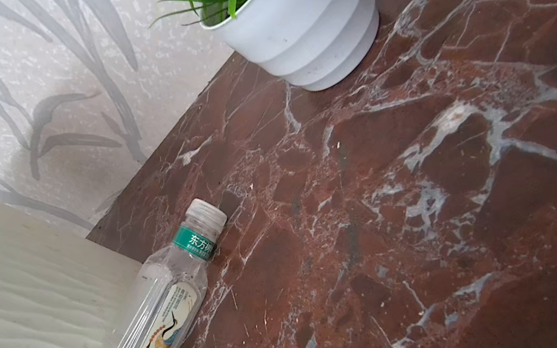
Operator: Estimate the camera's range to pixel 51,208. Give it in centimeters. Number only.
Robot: 65.1
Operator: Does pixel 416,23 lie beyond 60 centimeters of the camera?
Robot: no
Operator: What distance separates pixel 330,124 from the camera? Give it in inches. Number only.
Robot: 12.7
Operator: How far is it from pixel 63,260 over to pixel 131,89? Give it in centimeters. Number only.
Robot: 29.9
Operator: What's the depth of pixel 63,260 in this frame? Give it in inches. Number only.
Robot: 13.1
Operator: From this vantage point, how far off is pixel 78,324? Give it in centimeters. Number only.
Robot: 31.1
